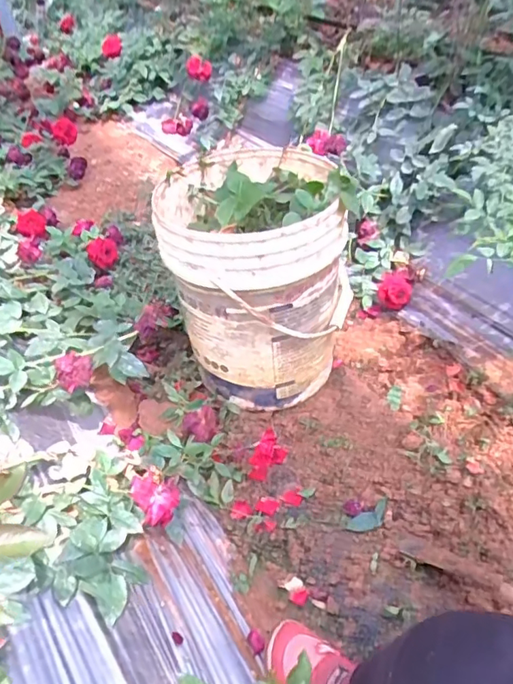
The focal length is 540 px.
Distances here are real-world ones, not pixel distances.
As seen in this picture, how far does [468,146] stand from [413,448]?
0.64 m

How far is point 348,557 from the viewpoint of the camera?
30.24 inches

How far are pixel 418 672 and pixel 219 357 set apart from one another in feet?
2.19

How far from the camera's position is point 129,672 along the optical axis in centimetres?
56.3

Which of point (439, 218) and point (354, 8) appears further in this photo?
point (354, 8)

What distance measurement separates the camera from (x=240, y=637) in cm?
68.5

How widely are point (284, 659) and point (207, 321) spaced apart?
472 millimetres

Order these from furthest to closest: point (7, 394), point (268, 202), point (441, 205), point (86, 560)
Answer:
point (441, 205)
point (268, 202)
point (7, 394)
point (86, 560)

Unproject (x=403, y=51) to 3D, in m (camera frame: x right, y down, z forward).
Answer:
(0.382, -0.759, 1.420)

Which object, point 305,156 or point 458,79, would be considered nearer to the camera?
point 305,156

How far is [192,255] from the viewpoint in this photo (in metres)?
0.75

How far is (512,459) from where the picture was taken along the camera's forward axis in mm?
858

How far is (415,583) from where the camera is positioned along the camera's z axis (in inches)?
28.86

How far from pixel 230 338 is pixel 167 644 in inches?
16.72

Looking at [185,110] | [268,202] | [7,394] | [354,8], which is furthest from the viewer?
[185,110]

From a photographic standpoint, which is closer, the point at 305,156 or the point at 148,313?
the point at 148,313

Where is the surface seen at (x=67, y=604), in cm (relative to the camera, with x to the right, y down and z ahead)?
(-20.4, 28.2, 58.5)

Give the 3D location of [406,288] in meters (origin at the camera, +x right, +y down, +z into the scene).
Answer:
(0.313, -0.112, 1.137)

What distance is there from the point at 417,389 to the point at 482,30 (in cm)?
91.8

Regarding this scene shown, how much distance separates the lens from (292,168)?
0.91 m

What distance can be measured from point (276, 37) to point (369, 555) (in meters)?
1.37

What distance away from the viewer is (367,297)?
117.0 centimetres

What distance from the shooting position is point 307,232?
0.73 metres
